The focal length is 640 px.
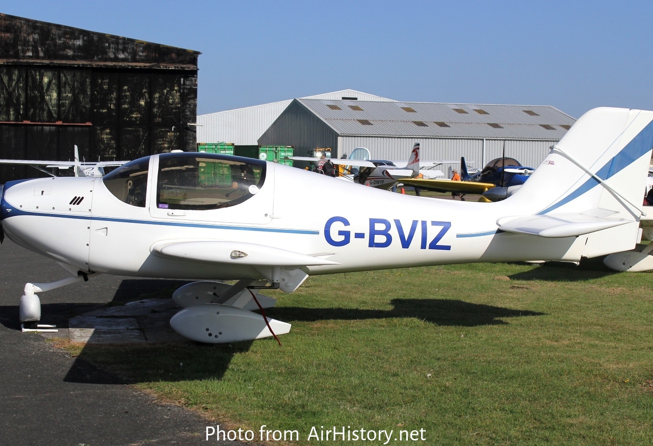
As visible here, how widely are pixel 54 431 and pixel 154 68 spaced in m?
33.6

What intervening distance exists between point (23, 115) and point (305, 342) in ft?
110

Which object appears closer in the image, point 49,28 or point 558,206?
point 558,206

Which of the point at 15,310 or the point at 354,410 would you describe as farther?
the point at 15,310

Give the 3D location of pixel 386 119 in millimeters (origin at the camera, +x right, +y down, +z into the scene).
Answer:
(5050, -8770, 54840)

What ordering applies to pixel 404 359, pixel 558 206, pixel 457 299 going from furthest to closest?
1. pixel 457 299
2. pixel 558 206
3. pixel 404 359

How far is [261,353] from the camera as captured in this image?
6551 mm

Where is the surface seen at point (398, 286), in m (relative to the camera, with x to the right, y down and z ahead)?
(1.16, 1.04, 10.47)

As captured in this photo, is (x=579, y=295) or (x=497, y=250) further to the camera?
(x=579, y=295)

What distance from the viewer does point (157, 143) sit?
3637 centimetres

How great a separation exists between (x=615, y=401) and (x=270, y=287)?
11.6ft

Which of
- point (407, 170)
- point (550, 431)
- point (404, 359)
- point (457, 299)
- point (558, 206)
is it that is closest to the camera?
point (550, 431)

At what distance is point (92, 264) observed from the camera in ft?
21.9

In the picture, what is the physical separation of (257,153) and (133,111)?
18.6 meters

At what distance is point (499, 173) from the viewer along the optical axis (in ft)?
113

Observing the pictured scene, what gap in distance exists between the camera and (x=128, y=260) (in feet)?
21.7

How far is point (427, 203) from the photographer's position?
24.1 ft

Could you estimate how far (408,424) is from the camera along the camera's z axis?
15.5 feet

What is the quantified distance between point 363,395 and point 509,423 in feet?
3.90

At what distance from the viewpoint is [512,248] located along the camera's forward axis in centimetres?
733

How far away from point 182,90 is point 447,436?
112 feet

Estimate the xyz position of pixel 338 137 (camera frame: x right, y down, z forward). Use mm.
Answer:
(963, -6747, 50773)

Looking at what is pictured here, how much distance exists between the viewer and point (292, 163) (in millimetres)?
50120
